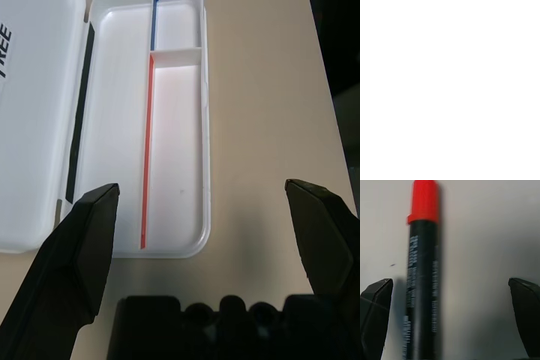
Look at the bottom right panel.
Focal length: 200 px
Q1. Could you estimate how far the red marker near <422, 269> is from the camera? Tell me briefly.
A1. The red marker near <422, 269> appears at a camera distance of 0.113 metres.

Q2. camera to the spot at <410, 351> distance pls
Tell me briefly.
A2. The camera is separated from the spot at <410, 351> by 0.103 metres.

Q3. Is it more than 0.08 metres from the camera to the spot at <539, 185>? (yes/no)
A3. Yes.

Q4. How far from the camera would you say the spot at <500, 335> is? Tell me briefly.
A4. The spot at <500, 335> lies at roughly 0.121 metres from the camera.

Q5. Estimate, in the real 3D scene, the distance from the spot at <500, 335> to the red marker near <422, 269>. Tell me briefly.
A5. The distance separating the spot at <500, 335> and the red marker near <422, 269> is roughly 0.061 metres.

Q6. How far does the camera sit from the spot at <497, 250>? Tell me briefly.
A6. The z-distance from the camera to the spot at <497, 250> is 0.131 metres.

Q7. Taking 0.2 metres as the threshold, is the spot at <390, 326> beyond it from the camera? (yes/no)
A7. No.

